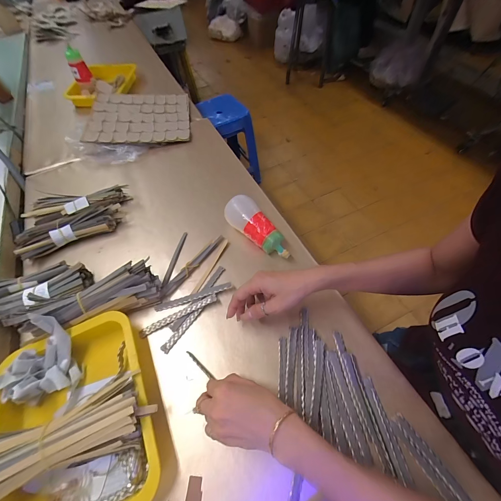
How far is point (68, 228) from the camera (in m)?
0.510
